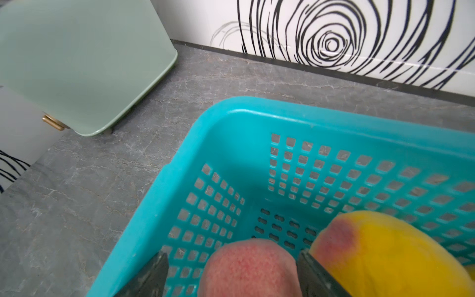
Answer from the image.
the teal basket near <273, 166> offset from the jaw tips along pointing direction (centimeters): 5.9
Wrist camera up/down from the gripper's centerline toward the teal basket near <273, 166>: up
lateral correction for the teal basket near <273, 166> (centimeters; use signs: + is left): -3.4
